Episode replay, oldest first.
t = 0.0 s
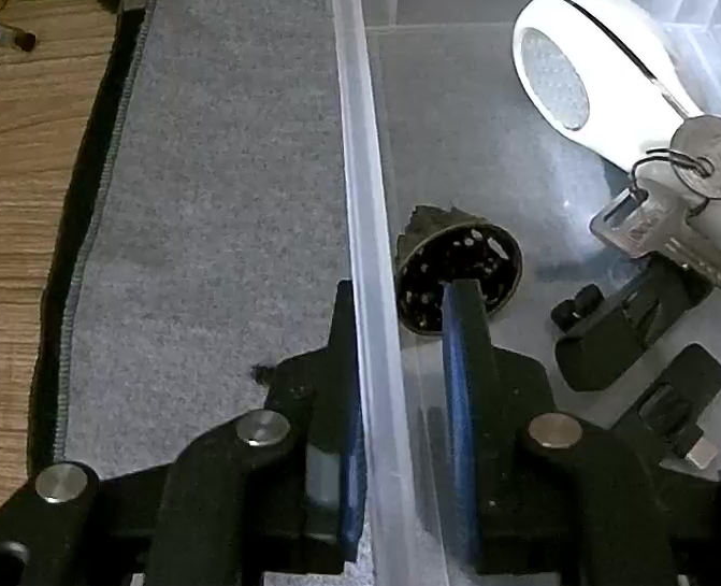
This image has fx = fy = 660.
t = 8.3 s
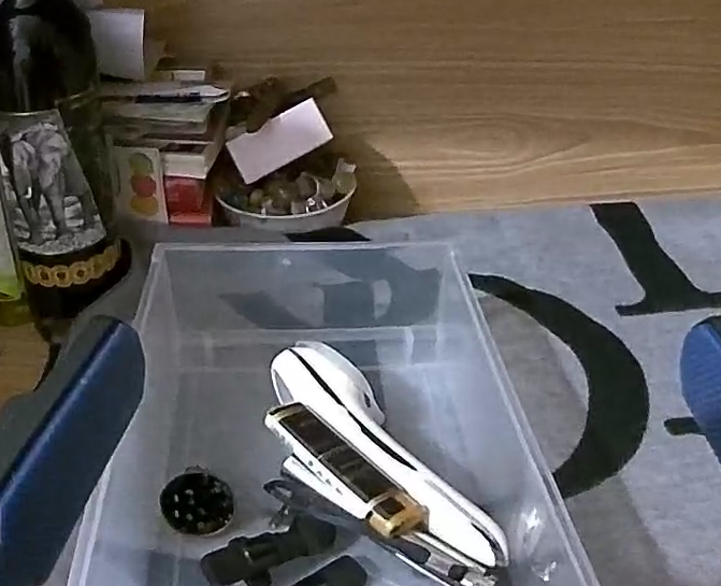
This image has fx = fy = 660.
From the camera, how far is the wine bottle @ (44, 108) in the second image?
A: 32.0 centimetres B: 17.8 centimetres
A
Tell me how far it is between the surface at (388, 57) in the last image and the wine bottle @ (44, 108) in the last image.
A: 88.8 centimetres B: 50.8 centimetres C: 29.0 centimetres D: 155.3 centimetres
C
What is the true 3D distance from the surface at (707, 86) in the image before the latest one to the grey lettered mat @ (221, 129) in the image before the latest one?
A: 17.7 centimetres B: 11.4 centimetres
A
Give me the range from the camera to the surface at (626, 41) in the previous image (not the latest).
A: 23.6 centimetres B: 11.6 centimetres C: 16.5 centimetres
C
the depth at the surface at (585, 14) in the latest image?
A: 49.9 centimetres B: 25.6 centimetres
A
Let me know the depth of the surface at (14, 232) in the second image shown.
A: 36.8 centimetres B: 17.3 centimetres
A
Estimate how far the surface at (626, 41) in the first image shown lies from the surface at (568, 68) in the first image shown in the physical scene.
1.9 centimetres
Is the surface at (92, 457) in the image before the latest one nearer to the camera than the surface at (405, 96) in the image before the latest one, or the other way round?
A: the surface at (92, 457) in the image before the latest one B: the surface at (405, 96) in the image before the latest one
A
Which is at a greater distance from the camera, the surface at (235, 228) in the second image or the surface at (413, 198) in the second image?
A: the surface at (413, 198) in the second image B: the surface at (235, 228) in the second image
A
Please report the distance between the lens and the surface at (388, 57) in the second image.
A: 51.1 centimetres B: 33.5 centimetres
A
